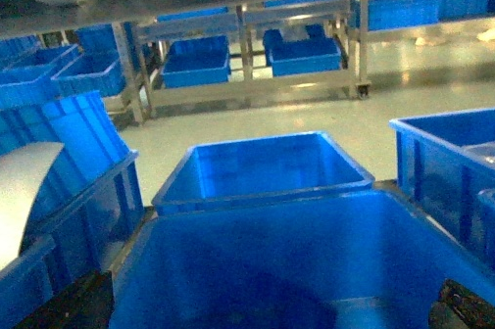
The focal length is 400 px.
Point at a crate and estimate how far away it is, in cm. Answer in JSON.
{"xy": [228, 174], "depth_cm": 97.4}
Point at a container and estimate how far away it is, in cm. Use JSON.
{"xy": [442, 174], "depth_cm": 69.7}
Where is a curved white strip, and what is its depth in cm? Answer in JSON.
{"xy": [17, 174], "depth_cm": 48.8}
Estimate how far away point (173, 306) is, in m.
0.524
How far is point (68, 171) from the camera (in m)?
0.658
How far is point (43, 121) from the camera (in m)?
0.653
